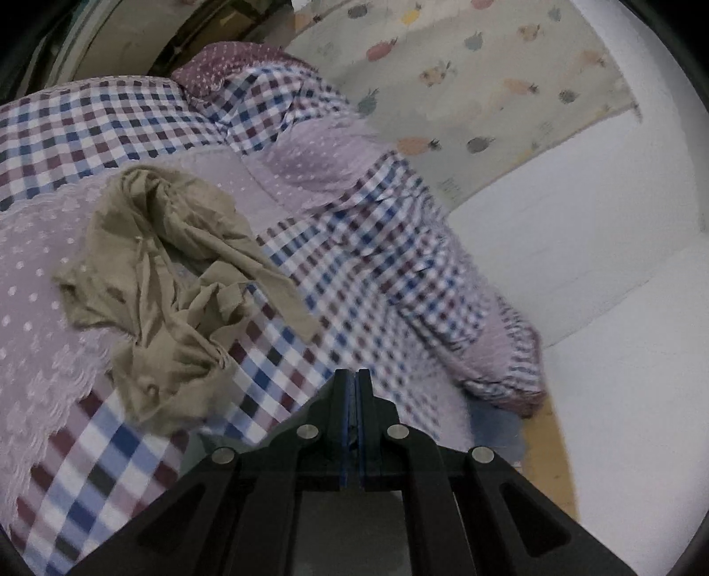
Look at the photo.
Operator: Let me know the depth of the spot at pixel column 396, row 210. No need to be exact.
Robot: 69 cm from the camera.
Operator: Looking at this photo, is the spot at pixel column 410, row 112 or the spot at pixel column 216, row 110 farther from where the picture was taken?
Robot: It's the spot at pixel column 410, row 112.
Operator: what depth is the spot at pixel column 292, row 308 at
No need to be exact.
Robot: Depth: 45 cm.
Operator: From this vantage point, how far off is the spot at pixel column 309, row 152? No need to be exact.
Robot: Roughly 59 cm.
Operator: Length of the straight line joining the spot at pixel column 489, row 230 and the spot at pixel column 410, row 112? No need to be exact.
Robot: About 64 cm apart.
